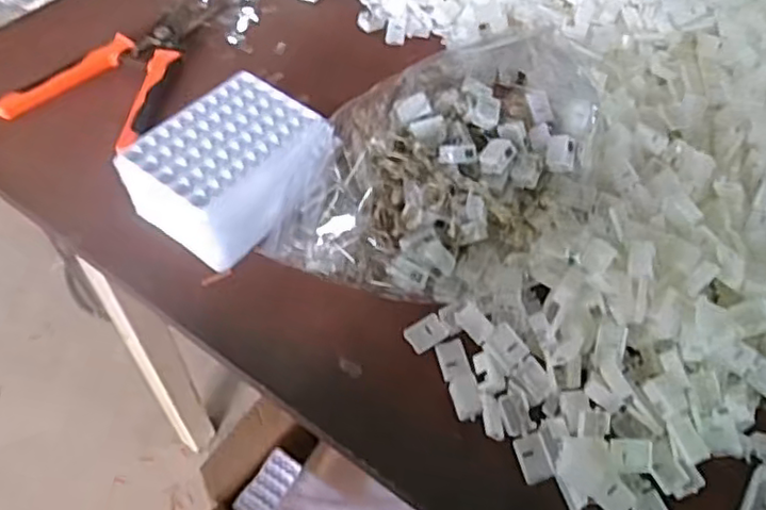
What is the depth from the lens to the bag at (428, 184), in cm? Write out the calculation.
Edges: (271, 258), (570, 51)
Actual size across the line of sight ≈ 28.7 cm
Size in the image = sqrt((570 - 271)^2 + (258 - 51)^2) = 364 px
Focal length ≈ 660 px
Depth = focal length * actual size / size in the image = 660 * 28.7 / 364 = 52.0 cm
